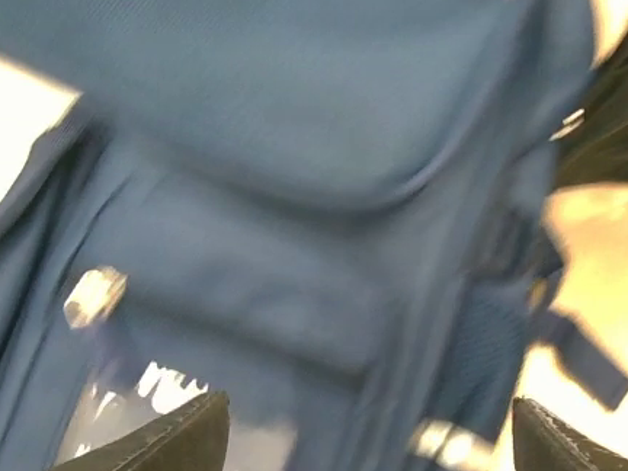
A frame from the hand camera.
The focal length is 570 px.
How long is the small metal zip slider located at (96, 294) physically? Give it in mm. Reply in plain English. The actual length of the small metal zip slider located at (96, 294) is close to 25 millimetres.
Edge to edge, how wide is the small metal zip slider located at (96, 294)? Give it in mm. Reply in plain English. Measured across, the small metal zip slider located at (96, 294) comes to 15 millimetres.
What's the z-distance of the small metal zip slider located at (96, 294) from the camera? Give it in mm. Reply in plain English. The photo places the small metal zip slider located at (96, 294) at a depth of 187 millimetres.
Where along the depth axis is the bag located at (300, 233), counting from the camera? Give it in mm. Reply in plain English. The bag located at (300, 233) has a depth from the camera of 193 millimetres.
